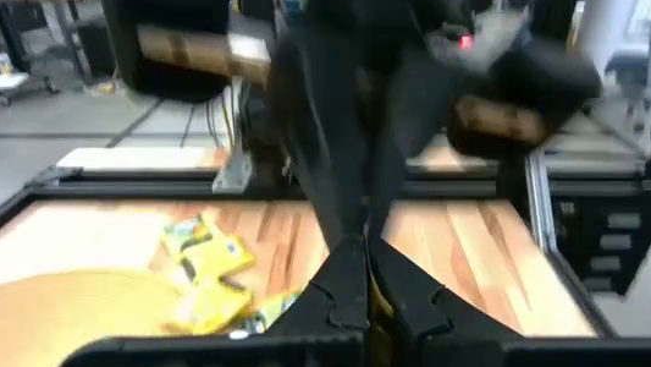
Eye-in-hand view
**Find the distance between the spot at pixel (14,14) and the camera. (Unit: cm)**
approx. 374.1 cm

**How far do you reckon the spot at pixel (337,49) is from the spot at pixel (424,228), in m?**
approx. 0.433 m

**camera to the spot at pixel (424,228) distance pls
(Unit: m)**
approx. 0.533 m

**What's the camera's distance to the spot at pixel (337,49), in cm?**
approx. 13.3 cm

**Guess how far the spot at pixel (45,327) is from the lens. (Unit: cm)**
approx. 40.2 cm

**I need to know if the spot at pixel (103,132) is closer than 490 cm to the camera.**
yes

